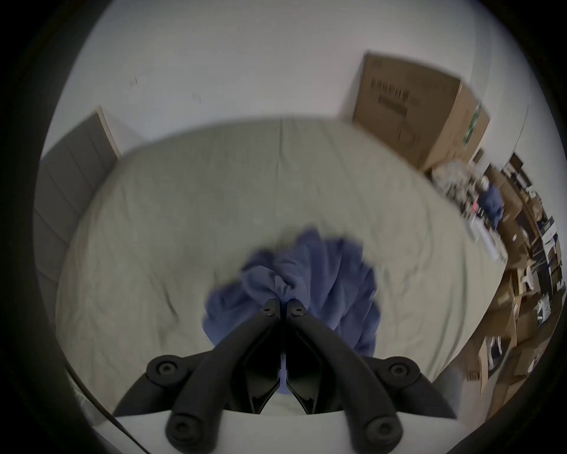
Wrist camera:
the spot at pixel (250, 230) z-depth: 32.3 cm.
closer one (the spot at pixel (377, 271), the spot at pixel (269, 276)): The spot at pixel (269, 276).
the spot at pixel (377, 271) ↔ the spot at pixel (191, 349) distance: 34.9 cm.
farther from lens, the spot at pixel (191, 349) or the spot at pixel (389, 131): The spot at pixel (389, 131).
the spot at pixel (293, 126) camera range: 67.6 cm.
the spot at pixel (247, 180) observed depth: 41.6 cm.
